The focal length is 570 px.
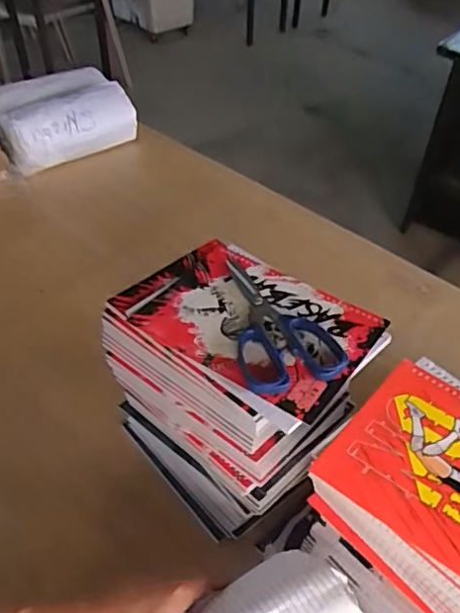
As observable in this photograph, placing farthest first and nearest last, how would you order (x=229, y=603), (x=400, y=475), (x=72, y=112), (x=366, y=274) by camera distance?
(x=72, y=112) → (x=366, y=274) → (x=229, y=603) → (x=400, y=475)

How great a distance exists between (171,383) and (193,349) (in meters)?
0.05

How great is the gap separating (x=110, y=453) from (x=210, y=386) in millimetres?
278

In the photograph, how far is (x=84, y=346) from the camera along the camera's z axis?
0.78 meters

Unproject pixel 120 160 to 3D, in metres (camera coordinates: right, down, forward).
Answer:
(-0.225, -0.292, 1.223)

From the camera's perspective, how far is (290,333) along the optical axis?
508mm

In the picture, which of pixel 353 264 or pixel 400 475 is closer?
pixel 400 475

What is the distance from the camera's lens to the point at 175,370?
1.645ft

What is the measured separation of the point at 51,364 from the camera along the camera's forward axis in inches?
30.44

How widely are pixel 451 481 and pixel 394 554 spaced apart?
0.226 ft

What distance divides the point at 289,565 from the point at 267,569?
0.02 metres

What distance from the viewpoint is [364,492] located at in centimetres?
39.9

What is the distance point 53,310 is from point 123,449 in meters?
0.27

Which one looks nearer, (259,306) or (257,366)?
(257,366)

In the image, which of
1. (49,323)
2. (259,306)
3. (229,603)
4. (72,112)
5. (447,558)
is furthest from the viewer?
(72,112)

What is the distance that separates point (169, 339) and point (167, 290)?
0.236 feet

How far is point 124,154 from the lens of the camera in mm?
1241

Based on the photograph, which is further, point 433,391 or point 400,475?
point 433,391

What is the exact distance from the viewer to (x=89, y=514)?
0.65 meters

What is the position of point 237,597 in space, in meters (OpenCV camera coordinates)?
(0.007, 0.247, 0.452)

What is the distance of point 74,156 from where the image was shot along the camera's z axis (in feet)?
3.93

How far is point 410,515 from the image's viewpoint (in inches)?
15.09

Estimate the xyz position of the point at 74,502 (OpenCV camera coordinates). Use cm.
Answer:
(-18.8, 23.9, 66.3)
